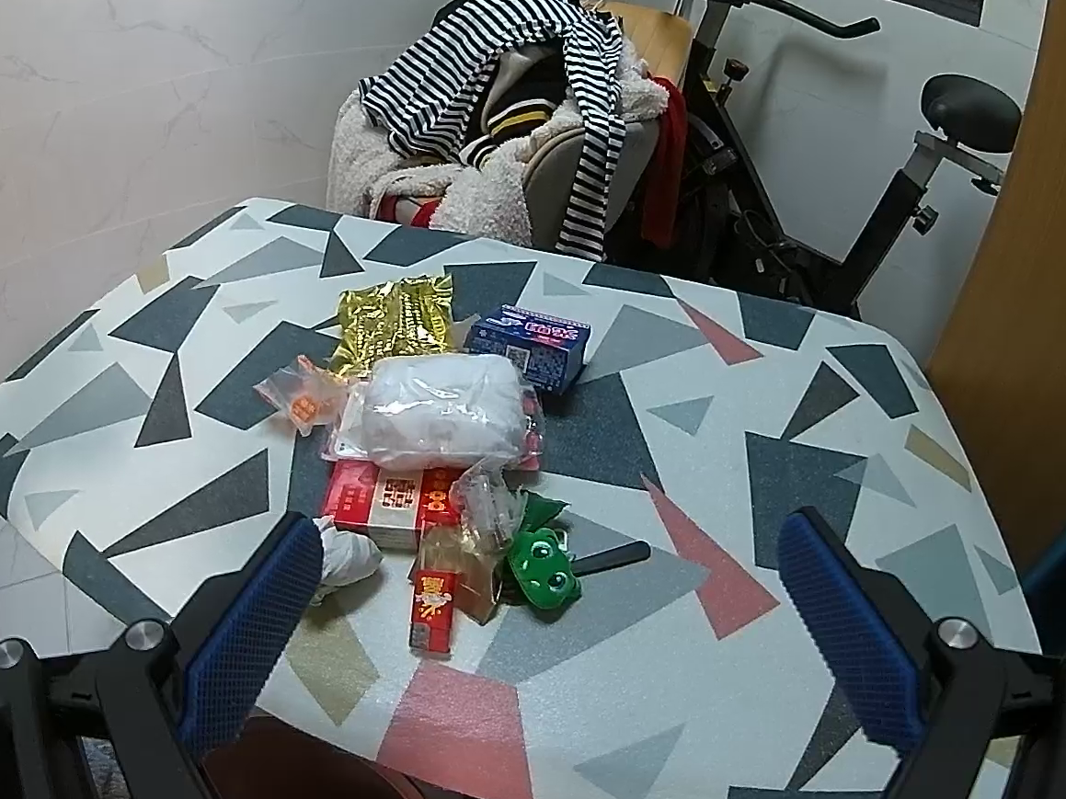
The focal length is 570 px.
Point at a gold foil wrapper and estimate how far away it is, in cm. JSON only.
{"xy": [395, 324], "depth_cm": 50.2}
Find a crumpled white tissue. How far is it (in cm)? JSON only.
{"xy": [345, 558], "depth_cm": 29.1}
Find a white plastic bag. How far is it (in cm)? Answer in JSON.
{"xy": [447, 414], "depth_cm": 35.2}
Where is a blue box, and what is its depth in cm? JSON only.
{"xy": [529, 344], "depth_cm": 44.5}
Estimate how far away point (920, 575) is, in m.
0.339
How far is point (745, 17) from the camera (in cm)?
126.8
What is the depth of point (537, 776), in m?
0.233
